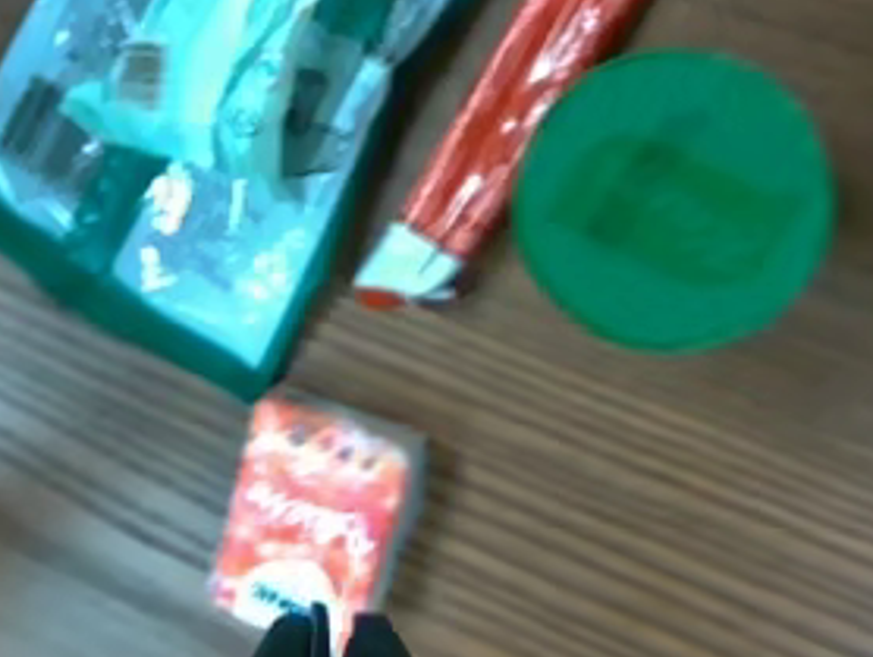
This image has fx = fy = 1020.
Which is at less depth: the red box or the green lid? The green lid.
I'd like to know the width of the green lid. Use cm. 6.6 centimeters.
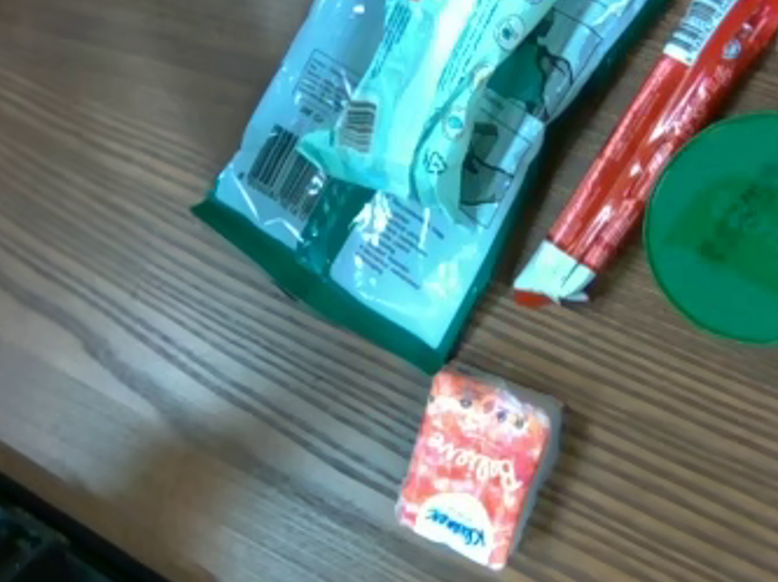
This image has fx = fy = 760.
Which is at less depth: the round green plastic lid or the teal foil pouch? The round green plastic lid.
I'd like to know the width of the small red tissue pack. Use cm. 5.5 centimeters.
